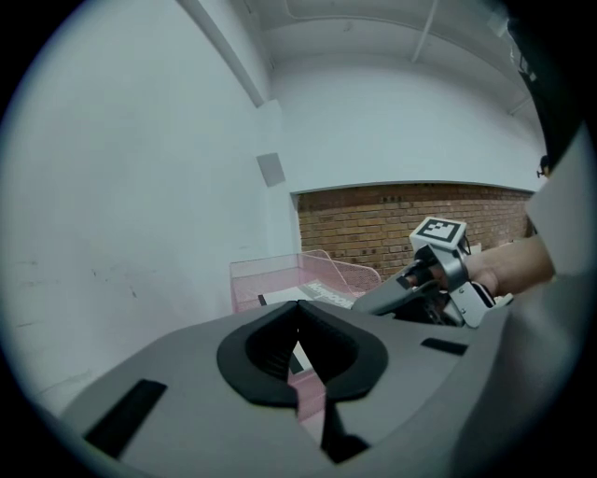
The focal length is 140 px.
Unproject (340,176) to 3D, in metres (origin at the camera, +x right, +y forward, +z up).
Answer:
(0.292, 0.886, 0.404)

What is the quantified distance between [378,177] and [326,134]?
48.2 cm

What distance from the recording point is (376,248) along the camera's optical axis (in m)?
1.003

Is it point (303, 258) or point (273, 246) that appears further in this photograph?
point (273, 246)

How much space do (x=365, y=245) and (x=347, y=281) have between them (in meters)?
0.842

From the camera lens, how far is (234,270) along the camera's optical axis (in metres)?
0.384

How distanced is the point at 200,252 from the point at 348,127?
3.864 ft

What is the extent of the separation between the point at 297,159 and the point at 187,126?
2.416 ft

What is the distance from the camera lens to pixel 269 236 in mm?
914

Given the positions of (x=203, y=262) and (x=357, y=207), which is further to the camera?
(x=357, y=207)

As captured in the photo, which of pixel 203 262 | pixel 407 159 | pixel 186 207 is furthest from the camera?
pixel 407 159

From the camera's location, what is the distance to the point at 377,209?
989mm

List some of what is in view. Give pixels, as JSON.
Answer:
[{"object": "pink mesh desk organizer", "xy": [280, 275]}, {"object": "white notebook", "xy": [322, 297]}]

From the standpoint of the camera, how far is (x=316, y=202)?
1080mm

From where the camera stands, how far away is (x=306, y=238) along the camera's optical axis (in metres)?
1.107

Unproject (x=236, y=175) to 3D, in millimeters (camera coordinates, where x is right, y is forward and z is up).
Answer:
(-286, 598, 284)

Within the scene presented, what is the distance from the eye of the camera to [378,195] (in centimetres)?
98.1

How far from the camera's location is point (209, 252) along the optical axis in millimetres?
417
